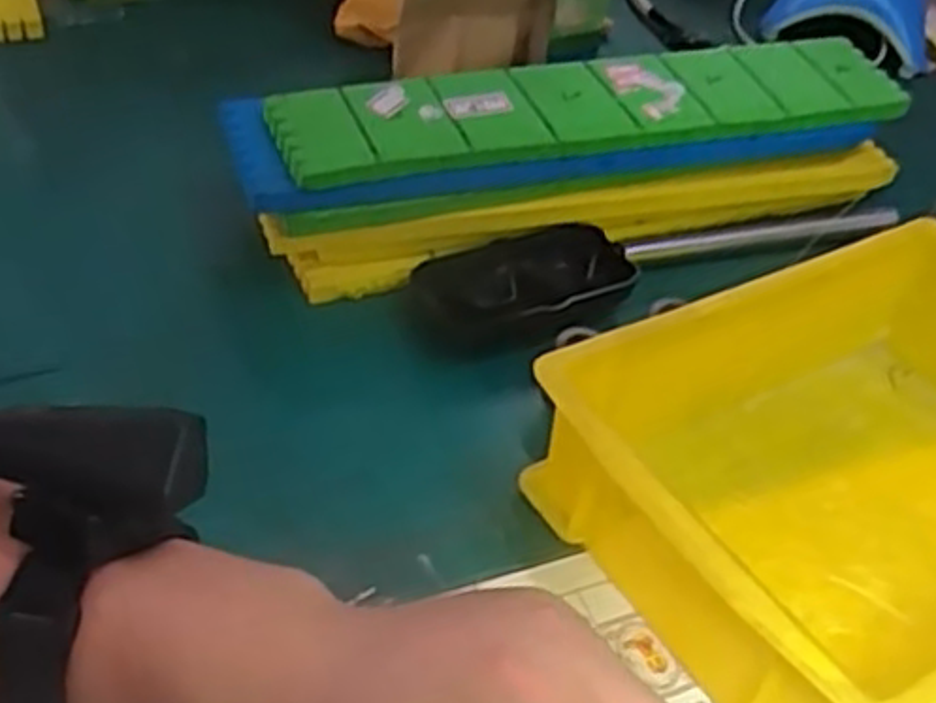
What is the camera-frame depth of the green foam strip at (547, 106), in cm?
58.0
